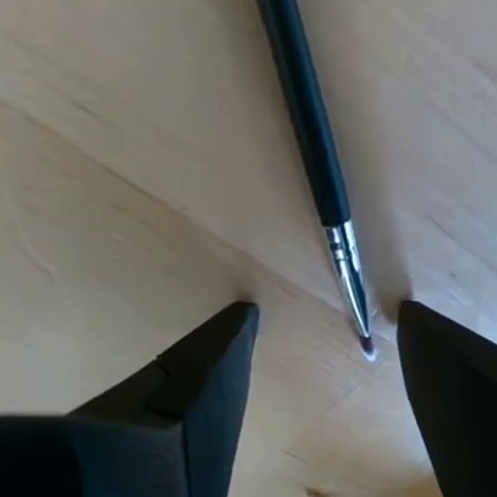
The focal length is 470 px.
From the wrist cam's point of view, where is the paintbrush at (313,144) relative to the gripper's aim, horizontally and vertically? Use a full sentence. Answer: The sideways and vertical offset from the gripper's axis to the paintbrush at (313,144) is 0.5 centimeters left and 4.2 centimeters up.
